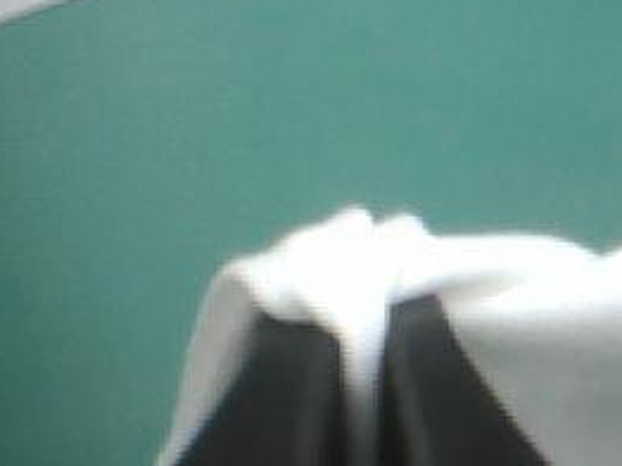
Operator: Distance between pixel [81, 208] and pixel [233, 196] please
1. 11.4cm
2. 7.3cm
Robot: 2
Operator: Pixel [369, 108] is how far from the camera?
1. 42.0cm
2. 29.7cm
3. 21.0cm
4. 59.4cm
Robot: 4
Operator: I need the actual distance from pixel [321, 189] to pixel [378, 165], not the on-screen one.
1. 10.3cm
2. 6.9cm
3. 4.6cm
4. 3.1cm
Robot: 4
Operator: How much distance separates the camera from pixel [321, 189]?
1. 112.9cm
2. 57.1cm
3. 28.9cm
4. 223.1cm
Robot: 2
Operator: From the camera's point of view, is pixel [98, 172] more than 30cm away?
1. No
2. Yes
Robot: 2
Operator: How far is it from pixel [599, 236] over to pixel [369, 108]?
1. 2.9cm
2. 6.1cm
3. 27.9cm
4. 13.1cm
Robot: 4
